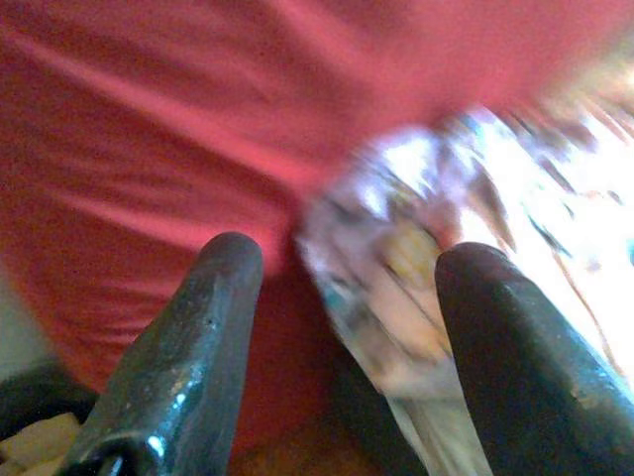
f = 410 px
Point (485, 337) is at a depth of 0.076 metres.
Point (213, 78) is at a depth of 0.221 metres.
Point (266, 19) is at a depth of 0.210 metres.
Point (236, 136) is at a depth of 0.263 metres.
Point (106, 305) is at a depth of 0.346 metres.
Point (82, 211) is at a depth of 0.251 metres.
